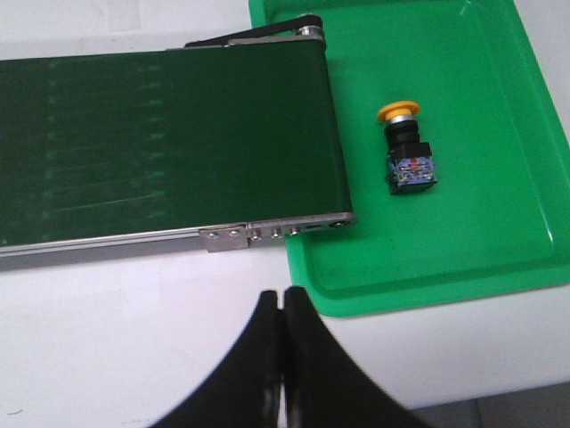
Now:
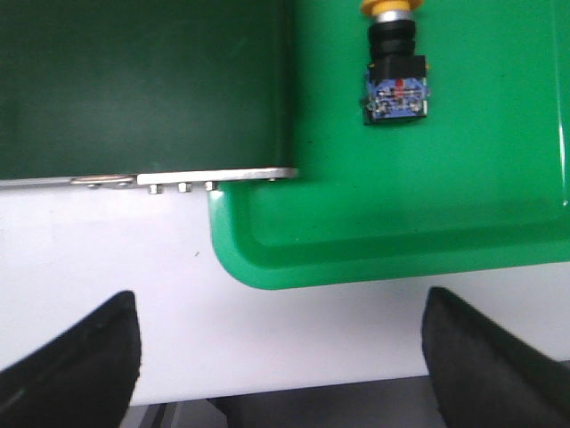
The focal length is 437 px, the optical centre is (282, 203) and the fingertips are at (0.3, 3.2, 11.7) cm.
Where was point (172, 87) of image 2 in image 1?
[265, 160]
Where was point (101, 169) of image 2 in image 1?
[221, 220]
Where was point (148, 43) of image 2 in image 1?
[247, 136]
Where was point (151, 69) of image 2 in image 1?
[250, 151]
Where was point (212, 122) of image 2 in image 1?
[296, 184]
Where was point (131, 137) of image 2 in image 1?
[241, 198]
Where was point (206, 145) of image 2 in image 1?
[293, 200]
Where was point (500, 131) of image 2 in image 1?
[491, 194]
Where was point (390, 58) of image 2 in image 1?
[404, 144]
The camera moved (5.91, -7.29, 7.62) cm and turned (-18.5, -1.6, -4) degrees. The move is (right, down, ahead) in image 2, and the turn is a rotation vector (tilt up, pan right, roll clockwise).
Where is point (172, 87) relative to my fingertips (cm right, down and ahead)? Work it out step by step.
Match in image 1: (265, 160)
Lens distortion: small
With the camera's turn undone = (265, 160) rotated by (18.5, 1.6, 4) degrees = (285, 7)
Disparity in x = 285 − 172 = 113 px
Pixels from centre = 285 − 282 = 3 px
Depth = (focal length × move right − pixels from centre × move ahead) ÷ disparity = (437 × 5.91 − 3 × 7.62) ÷ 113 = (2582.67 − 22.86) ÷ 113 = 2559.81 ÷ 113 = 22.7 cm
Right of the camera = (x − centre x) × depth ÷ focal length = (172 − 282) × 22.7 ÷ 437 = -5.7 cm
Down from the camera = (y − centre y) × depth ÷ focal length = (87 − 203) × 22.7 ÷ 437 = -6.0 cm
Offset = (right, down, depth) − fingertips = (-5.7, -6.0, 22.7) − (0.3, 3.2, 11.7) = (-6.0, -9.2, 11.0) cm
Between the fingers? no
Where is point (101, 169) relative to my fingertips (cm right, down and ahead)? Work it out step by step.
Match in image 1: (221, 220)
Lens distortion: small
With the camera's turn undone = (221, 220) rotated by (18.5, 1.6, 4) degrees = (235, 72)
Disparity in x = 235 − 101 = 134 px
Pixels from centre = 235 − 282 = -47 px
Depth = (focal length × move right − pixels from centre × move ahead) ÷ disparity = (437 × 5.91 − (-47) × 7.62) ÷ 134 = (2582.67 − (-358.14)) ÷ 134 = 2940.81 ÷ 134 = 21.9 cm
Right of the camera = (x − centre x) × depth ÷ focal length = (101 − 282) × 21.9 ÷ 437 = -9.1 cm
Down from the camera = (y − centre y) × depth ÷ focal length = (169 − 203) × 21.9 ÷ 437 = -1.7 cm
Offset = (right, down, depth) − fingertips = (-9.1, -1.7, 21.9) − (0.3, 3.2, 11.7) = (-9.4, -4.9, 10.2) cm
Between the fingers? no
